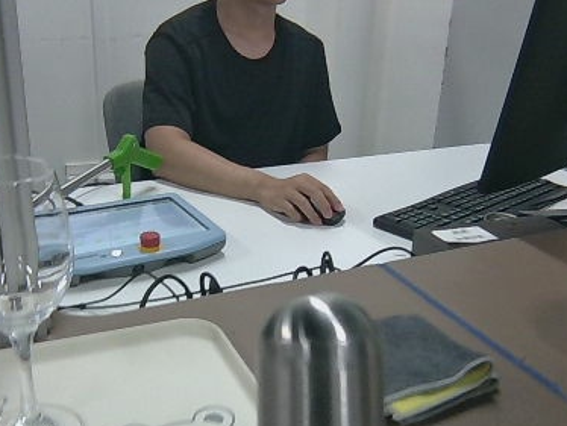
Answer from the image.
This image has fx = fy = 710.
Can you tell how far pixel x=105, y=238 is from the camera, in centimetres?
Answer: around 106.0 cm
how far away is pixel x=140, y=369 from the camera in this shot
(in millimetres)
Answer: around 579 mm
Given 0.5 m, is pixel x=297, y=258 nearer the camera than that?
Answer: no
